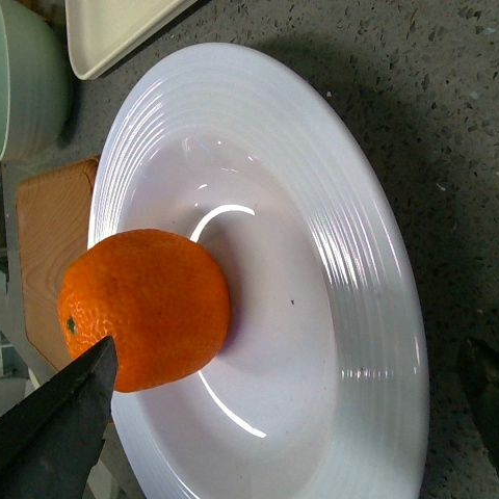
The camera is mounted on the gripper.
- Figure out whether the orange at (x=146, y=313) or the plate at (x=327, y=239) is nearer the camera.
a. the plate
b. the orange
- a
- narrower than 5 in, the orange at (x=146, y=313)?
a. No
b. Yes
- b
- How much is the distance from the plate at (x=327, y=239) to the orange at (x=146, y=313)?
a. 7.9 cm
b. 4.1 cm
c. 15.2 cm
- a
